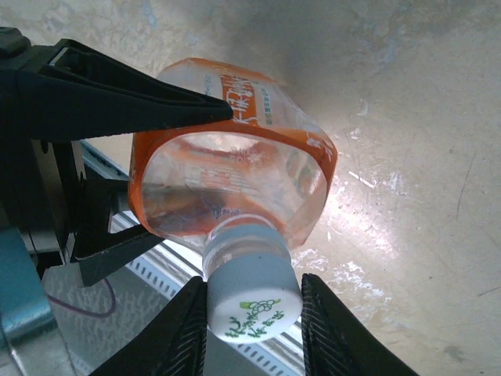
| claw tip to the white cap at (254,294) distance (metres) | 0.012 |
